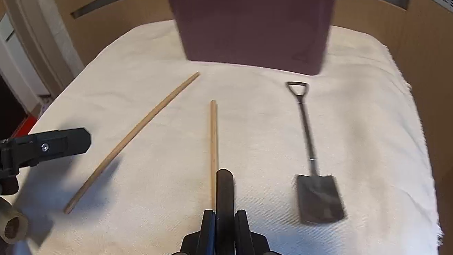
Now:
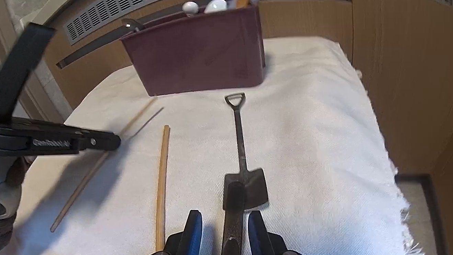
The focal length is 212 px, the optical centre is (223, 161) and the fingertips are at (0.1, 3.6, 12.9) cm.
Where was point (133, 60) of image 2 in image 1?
[176, 16]
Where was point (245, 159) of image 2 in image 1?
[314, 161]
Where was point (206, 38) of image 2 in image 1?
[270, 12]
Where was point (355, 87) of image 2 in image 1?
[409, 103]
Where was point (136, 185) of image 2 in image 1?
[176, 167]
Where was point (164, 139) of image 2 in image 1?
[212, 116]
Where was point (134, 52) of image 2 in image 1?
[178, 7]
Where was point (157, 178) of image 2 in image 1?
[206, 163]
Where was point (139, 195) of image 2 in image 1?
[181, 179]
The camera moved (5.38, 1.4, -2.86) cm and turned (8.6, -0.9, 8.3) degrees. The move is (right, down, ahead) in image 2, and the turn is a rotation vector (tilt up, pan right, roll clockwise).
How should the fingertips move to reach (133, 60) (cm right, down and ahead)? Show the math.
Match in image 1: (176, 16)
Lens distortion: too large to triangulate
Depth by eye ≈ 25.6 cm
Right of the camera ≈ -12.9 cm
Down from the camera ≈ -14.4 cm
From the fingertips = (right, down, depth) - fingertips = (-12.9, -14.4, 25.6) - (0.1, 3.6, 12.9) = (-13.0, -18.0, 12.7) cm
Between the fingers? no
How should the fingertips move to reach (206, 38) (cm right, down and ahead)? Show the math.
Match in image 1: (270, 12)
Lens distortion: too large to triangulate
Depth by eye ≈ 21.2 cm
Right of the camera ≈ -1.9 cm
Down from the camera ≈ -14.0 cm
From the fingertips = (right, down, depth) - fingertips = (-1.9, -14.0, 21.2) - (0.1, 3.6, 12.9) = (-2.0, -17.6, 8.3) cm
Between the fingers? no
